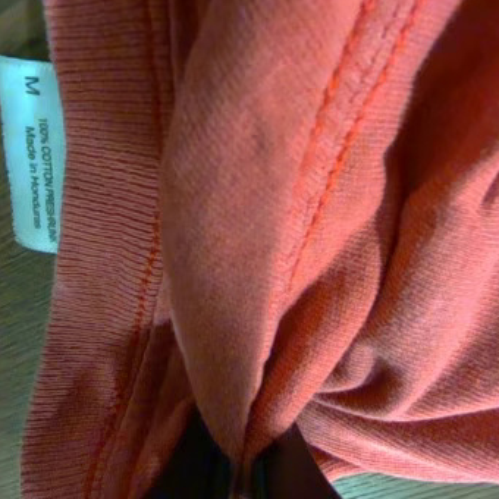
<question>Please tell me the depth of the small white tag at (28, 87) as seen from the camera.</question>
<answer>7.7 centimetres</answer>
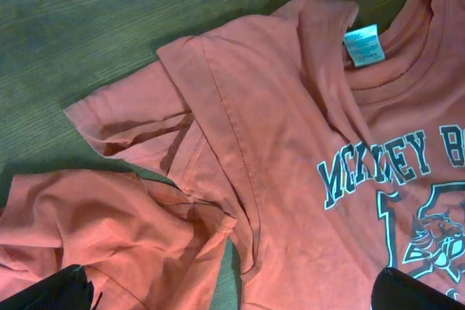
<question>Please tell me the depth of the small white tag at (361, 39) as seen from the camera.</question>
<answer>29.5 centimetres</answer>
